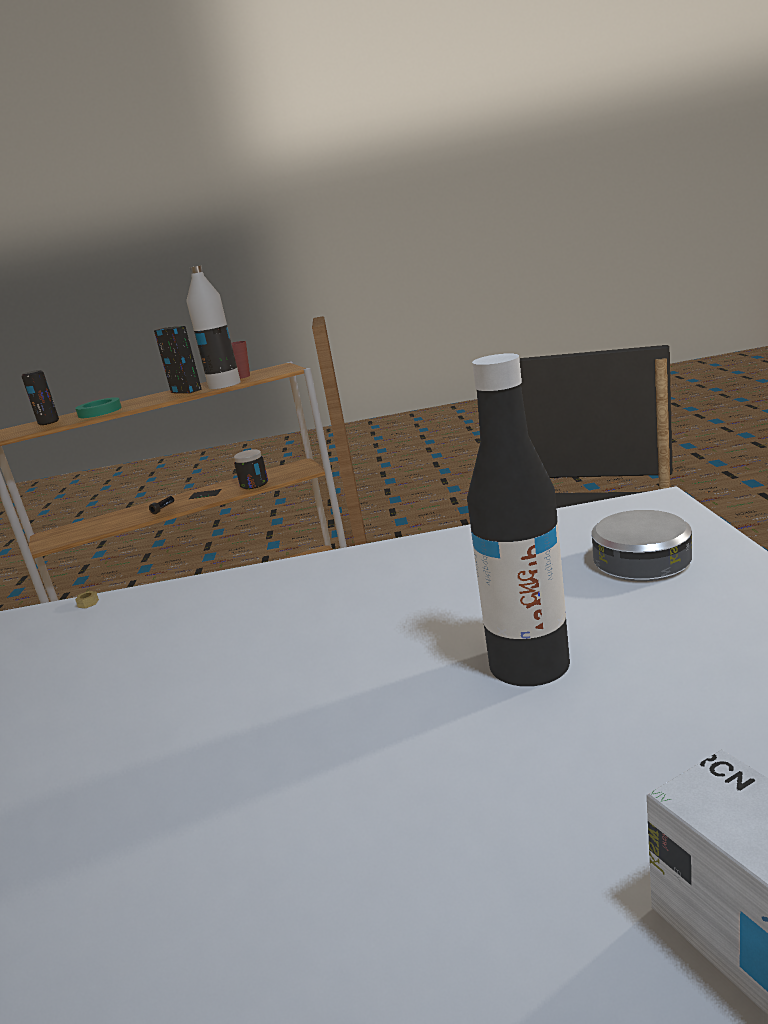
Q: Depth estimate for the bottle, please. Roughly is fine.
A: 49 cm.
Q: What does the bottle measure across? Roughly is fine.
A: 6 cm.
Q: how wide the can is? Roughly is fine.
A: 8 cm.
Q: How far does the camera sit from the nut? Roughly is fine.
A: 78 cm.
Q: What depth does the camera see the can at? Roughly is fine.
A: 63 cm.
